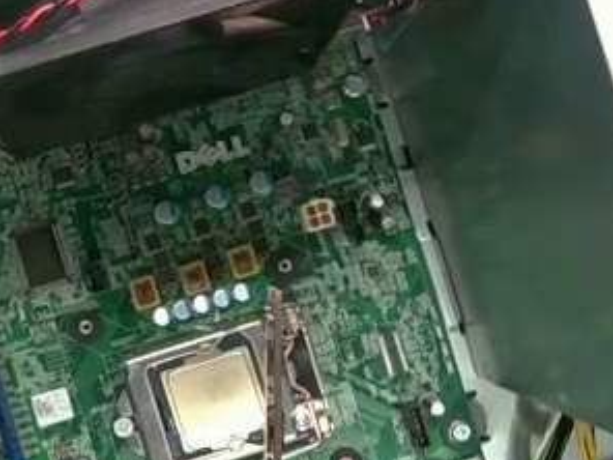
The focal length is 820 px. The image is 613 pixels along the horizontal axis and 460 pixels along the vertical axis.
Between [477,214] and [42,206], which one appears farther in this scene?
[42,206]

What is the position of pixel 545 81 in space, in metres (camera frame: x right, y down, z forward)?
(0.055, -0.034, 0.194)

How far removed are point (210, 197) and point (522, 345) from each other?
4.50 inches

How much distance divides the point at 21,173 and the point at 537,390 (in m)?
0.189

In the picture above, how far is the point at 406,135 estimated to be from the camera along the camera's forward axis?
31.1cm

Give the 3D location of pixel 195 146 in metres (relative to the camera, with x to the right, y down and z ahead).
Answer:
(-0.041, -0.030, 0.296)

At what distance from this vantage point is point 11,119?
0.189m

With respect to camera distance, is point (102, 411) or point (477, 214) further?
point (102, 411)

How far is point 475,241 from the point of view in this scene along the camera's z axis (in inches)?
10.79

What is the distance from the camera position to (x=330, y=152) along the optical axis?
0.303 metres

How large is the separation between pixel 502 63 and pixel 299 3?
0.064 metres

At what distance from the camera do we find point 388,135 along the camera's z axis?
0.314m

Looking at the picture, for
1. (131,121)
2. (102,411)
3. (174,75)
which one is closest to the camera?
(174,75)

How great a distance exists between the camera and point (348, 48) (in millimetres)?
307

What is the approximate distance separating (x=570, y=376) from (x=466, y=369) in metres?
0.086

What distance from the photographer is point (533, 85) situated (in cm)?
20.1

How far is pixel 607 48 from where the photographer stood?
16.7 centimetres
